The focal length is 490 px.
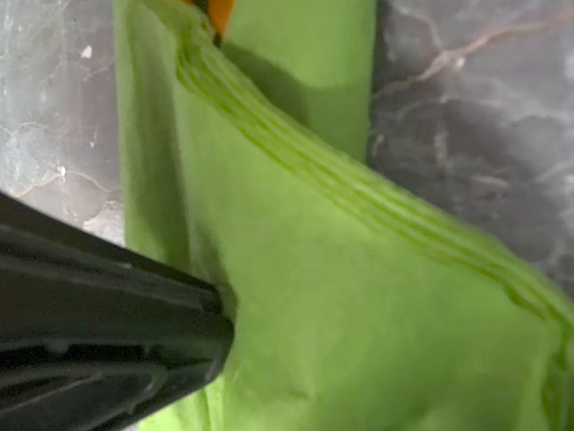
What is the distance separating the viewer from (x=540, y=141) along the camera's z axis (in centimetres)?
6.8

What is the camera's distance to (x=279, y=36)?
0.263ft

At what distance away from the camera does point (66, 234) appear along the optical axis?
0.07 meters

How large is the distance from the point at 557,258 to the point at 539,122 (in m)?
0.02

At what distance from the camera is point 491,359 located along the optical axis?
0.224 ft

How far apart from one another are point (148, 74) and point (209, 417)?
0.07 m

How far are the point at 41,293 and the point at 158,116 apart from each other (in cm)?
4.5

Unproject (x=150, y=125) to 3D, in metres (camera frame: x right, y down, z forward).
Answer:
(-0.028, -0.017, 0.098)

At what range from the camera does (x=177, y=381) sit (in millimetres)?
87

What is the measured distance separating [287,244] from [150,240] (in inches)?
1.51

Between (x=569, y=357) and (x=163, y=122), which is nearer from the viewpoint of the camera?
(x=569, y=357)

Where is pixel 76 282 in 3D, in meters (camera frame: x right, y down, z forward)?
(-0.030, 0.009, 0.067)

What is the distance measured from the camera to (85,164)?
138mm

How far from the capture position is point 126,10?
9.7 cm

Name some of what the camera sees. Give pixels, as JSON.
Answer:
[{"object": "napkin", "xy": [372, 317]}]

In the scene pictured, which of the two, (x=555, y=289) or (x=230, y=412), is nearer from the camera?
(x=555, y=289)

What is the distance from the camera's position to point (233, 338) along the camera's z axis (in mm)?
86
